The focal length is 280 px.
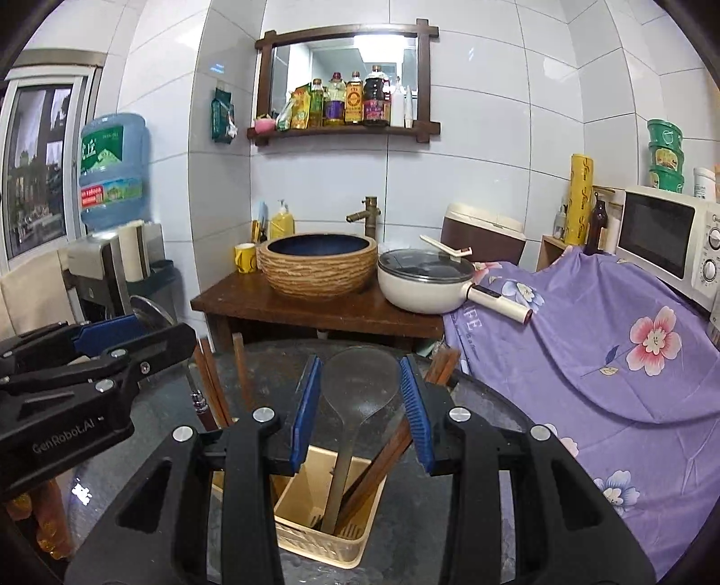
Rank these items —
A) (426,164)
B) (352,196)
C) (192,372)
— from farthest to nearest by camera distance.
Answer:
(352,196)
(426,164)
(192,372)

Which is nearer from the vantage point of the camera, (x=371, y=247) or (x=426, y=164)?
(x=371, y=247)

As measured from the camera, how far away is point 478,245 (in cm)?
82.8

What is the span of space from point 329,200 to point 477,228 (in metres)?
0.603

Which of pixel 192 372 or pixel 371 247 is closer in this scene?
pixel 192 372

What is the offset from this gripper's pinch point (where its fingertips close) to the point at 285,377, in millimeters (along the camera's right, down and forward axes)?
(-146, 133, 378)

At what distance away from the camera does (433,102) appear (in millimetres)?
888

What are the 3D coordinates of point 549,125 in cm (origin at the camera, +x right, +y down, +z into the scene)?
(81.7, -70.9, 81.9)

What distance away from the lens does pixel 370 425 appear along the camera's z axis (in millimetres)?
406

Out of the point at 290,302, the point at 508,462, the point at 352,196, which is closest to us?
the point at 508,462

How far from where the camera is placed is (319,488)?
0.213m

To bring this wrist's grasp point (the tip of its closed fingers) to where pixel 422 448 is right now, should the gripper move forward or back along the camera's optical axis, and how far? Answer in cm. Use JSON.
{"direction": "back", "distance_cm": 5.4}

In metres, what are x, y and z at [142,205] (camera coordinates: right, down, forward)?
(-0.783, -0.306, 0.739)

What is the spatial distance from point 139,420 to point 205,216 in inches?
28.96

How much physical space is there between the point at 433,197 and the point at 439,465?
1094mm

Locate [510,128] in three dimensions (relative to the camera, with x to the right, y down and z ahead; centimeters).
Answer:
(61.9, -66.5, 86.9)

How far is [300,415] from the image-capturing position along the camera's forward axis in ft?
0.278

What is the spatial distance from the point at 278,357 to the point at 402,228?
29.72 inches

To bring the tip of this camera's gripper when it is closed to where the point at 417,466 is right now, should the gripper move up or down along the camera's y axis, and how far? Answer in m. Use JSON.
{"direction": "down", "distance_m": 0.212}

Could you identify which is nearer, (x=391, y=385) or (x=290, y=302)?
(x=391, y=385)

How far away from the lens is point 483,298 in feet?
2.165

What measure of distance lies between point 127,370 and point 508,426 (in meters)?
0.500

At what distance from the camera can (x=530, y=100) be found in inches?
31.30

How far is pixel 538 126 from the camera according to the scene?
0.836 meters

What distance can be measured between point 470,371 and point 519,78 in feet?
3.886

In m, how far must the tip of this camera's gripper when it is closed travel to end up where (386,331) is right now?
0.606

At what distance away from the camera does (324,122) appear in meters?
0.913
